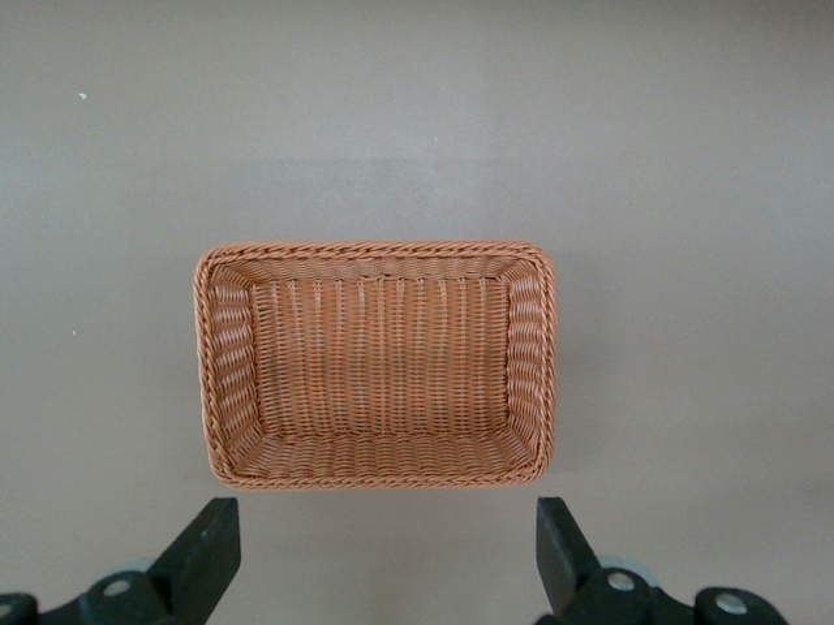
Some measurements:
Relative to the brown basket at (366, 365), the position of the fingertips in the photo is lower.
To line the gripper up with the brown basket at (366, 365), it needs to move 2 inches left.
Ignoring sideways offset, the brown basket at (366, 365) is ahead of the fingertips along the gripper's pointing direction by 15 inches.
